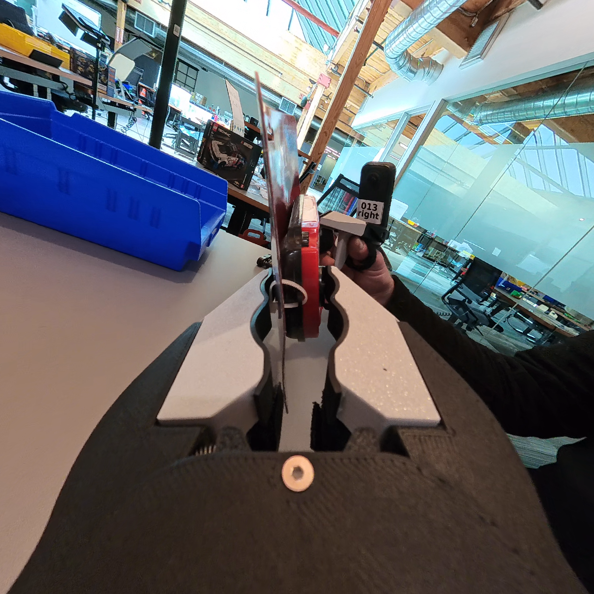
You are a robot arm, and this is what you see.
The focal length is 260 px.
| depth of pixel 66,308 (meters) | 0.23 |
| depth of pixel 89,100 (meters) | 2.26 |
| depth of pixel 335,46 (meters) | 4.31 |
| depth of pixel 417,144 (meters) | 3.66 |
